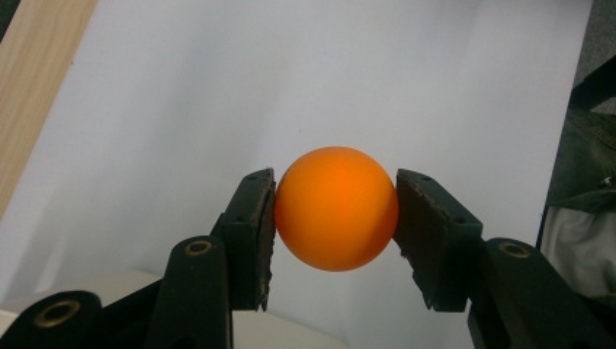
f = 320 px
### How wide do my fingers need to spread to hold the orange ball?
The orange ball: about 3.4 centimeters.

